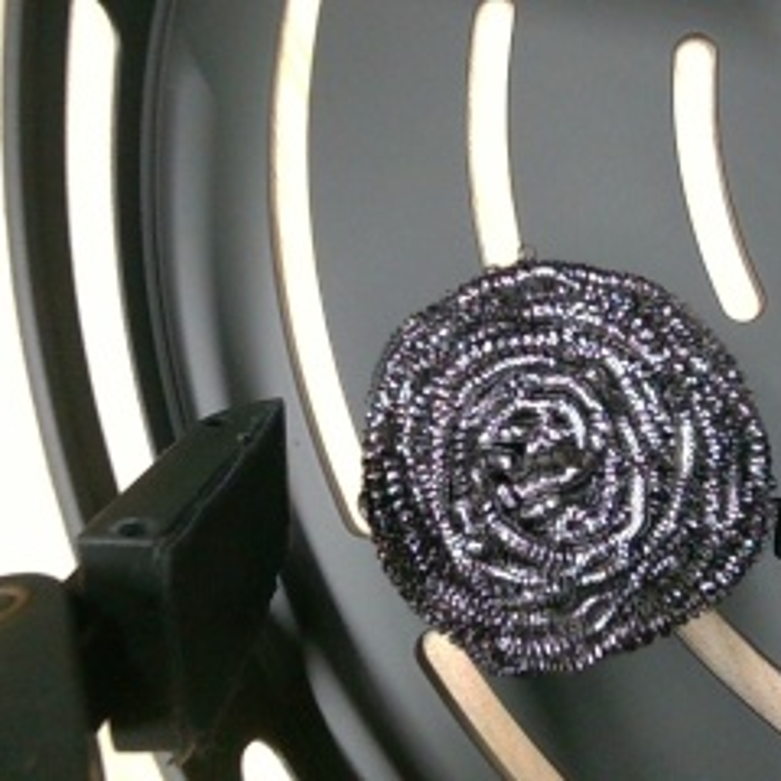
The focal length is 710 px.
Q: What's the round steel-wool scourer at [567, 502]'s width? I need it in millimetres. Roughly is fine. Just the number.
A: 53
